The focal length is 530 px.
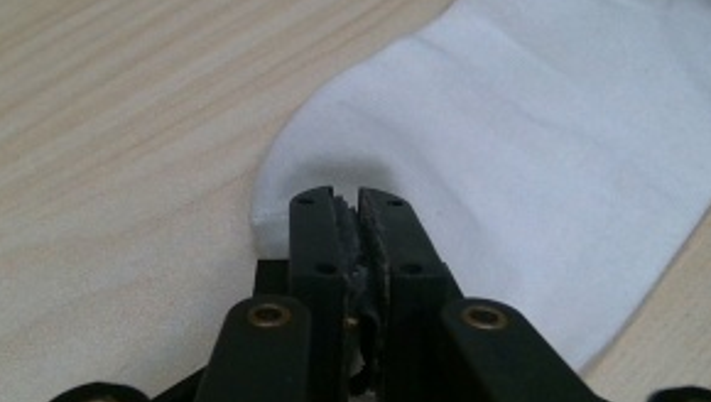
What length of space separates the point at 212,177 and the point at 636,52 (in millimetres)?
123

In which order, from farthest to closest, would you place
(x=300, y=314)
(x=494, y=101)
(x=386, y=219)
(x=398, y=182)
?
1. (x=494, y=101)
2. (x=398, y=182)
3. (x=386, y=219)
4. (x=300, y=314)

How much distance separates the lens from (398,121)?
0.405ft

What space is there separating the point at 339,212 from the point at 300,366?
4.1cm

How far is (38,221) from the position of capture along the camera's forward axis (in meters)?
0.11

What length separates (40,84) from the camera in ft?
0.42

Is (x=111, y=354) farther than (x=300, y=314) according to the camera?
Yes

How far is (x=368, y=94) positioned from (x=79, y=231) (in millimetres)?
75

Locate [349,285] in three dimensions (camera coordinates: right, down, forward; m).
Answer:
(-0.001, 0.013, 0.083)

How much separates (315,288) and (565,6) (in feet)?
0.43

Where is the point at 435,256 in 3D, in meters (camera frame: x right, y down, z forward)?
(0.012, 0.008, 0.080)

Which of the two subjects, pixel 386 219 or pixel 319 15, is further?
pixel 319 15

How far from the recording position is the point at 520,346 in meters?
0.07

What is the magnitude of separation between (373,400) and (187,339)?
0.130 ft

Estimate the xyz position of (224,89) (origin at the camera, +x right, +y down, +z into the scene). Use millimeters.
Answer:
(-34, -29, 135)

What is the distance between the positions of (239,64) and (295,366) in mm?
99

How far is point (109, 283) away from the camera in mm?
108

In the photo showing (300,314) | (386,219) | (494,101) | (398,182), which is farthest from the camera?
(494,101)

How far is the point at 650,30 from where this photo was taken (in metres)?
0.16

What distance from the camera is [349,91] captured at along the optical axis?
0.442ft

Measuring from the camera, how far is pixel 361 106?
0.12m

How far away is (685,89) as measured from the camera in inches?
6.03
